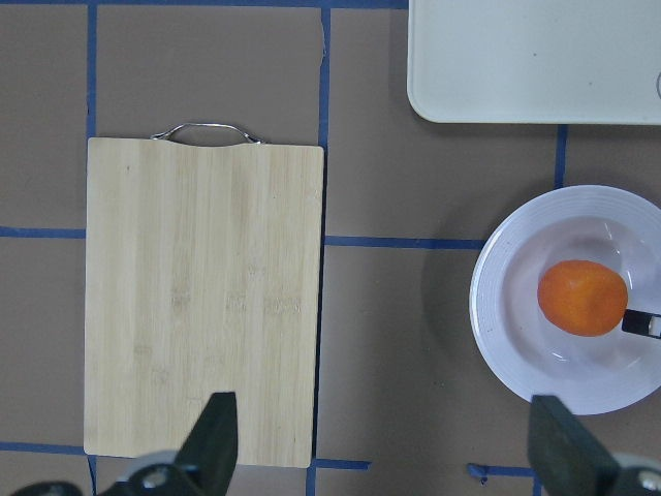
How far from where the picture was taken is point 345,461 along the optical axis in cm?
51.1

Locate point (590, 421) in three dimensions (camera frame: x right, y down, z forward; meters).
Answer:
(0.270, 0.180, 0.502)

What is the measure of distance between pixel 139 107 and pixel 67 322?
241 mm

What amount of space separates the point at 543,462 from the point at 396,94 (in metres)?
0.410

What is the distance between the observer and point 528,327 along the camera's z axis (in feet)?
1.590

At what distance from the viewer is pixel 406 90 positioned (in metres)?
0.484

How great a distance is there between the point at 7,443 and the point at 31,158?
0.313 m

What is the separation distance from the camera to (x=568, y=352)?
1.601 ft

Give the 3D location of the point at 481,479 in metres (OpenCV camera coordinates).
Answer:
(0.157, 0.243, 0.505)

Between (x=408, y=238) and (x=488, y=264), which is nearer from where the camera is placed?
(x=488, y=264)

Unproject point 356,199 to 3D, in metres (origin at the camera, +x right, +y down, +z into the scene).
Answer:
(0.024, -0.052, 0.493)

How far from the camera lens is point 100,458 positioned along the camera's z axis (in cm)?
52.1

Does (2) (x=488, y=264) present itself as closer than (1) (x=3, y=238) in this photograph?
Yes

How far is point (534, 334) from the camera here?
1.593 feet

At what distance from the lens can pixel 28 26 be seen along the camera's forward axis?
0.493 m

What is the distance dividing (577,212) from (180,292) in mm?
403

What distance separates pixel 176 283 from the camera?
496 millimetres

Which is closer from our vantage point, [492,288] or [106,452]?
[492,288]

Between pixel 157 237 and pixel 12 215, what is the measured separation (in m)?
0.161

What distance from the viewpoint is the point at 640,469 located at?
0.105 meters

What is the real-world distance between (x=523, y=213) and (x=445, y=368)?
17.7cm
